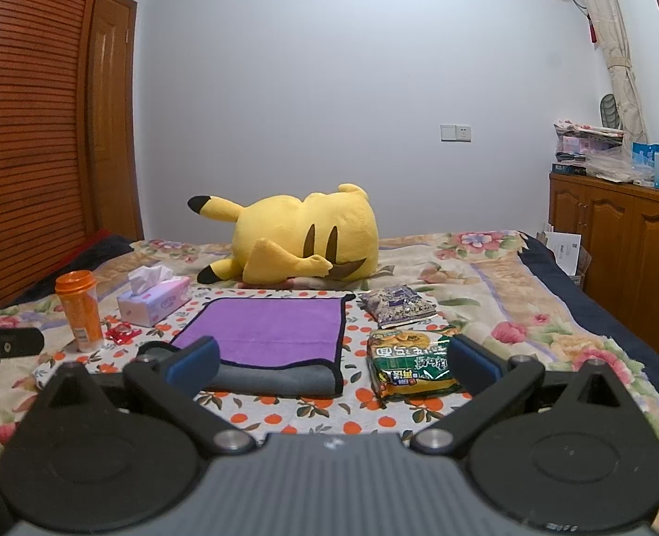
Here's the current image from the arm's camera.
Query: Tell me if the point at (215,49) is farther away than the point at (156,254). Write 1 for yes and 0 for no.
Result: 1
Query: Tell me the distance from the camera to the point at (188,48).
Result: ~172.3 cm
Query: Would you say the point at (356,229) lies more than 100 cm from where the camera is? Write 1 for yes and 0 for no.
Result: 0
